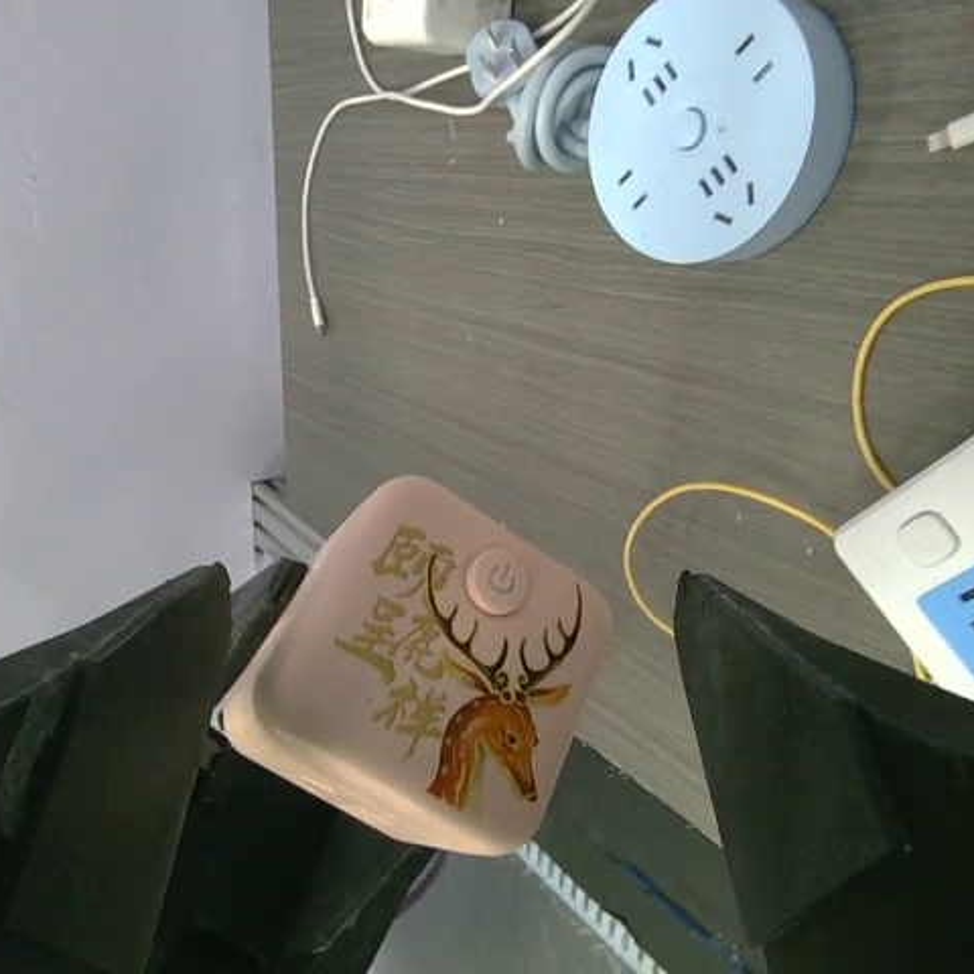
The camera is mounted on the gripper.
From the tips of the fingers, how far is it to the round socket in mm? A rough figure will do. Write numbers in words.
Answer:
two hundred twenty-eight millimetres
